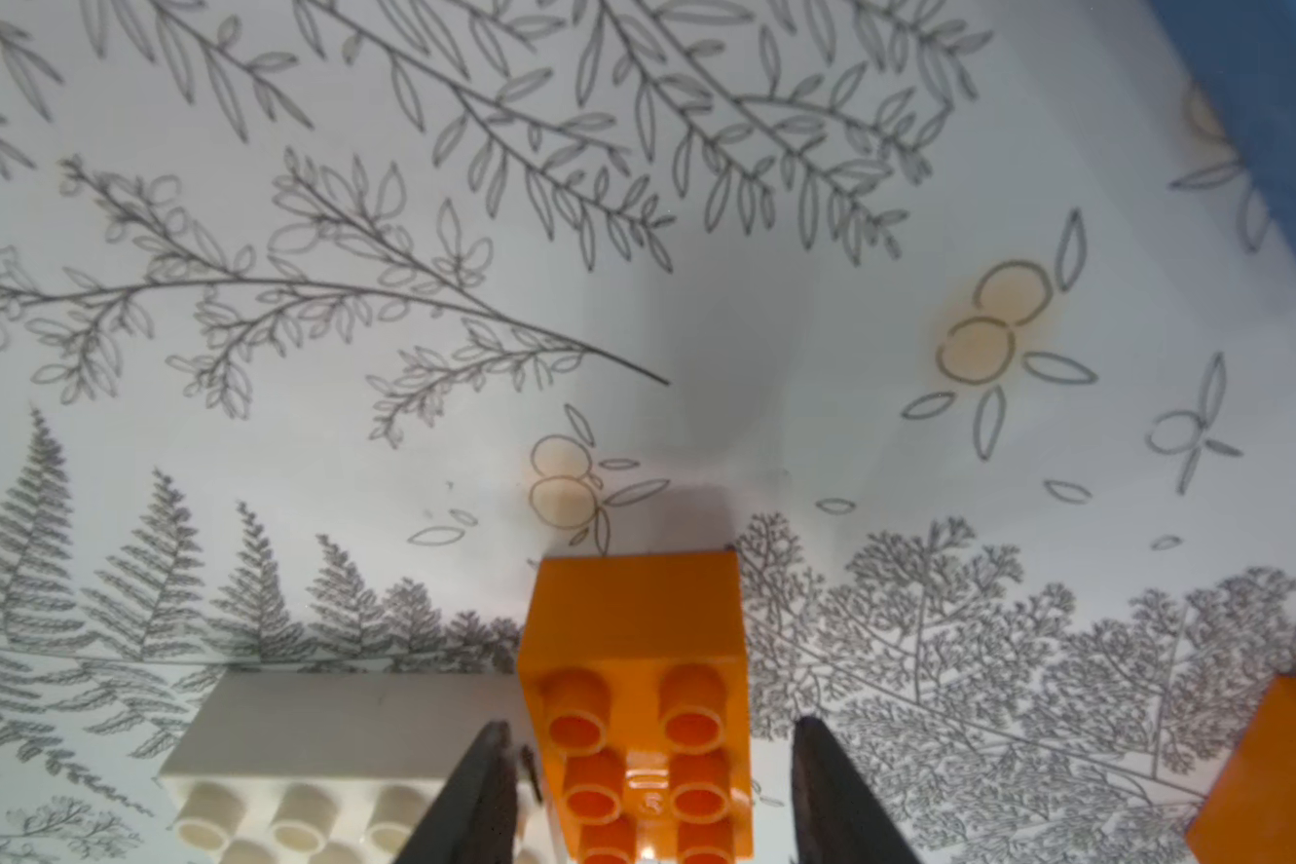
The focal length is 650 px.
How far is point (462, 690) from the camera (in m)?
0.12
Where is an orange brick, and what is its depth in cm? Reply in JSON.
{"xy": [631, 656], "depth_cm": 8.9}
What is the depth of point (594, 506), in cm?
10.0
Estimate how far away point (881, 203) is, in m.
0.08
